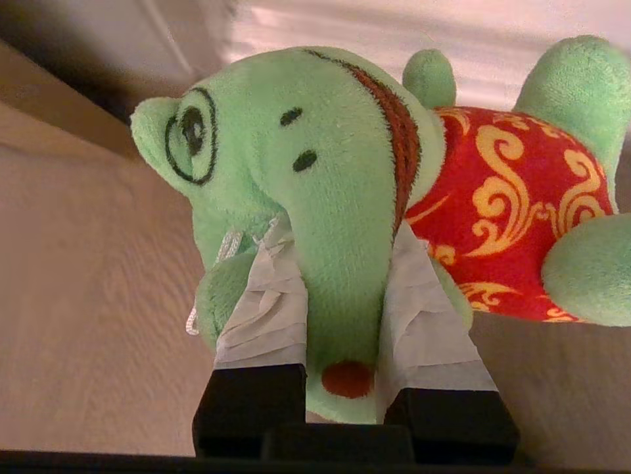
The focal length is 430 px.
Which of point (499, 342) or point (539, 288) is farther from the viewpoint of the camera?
point (499, 342)

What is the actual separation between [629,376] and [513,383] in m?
0.188

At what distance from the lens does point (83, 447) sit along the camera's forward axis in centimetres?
60.0

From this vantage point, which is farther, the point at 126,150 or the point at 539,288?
the point at 126,150

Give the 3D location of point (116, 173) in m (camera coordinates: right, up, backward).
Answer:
(-0.282, 0.089, -0.588)

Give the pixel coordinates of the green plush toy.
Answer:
(346, 171)

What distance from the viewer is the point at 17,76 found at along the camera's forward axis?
303 mm

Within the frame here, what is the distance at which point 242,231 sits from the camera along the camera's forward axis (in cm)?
13.5

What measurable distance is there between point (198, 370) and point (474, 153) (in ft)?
1.878

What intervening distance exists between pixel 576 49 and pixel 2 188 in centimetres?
67.8

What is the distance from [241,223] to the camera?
0.133 metres

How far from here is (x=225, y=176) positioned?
12.1 centimetres

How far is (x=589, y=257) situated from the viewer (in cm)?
12.1

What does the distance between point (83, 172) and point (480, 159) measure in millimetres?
591

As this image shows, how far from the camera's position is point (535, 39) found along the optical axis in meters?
0.576

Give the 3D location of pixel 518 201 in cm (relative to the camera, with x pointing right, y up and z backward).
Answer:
(6.1, 1.1, -13.2)

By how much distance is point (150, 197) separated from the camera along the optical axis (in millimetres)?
594

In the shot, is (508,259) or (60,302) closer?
(508,259)
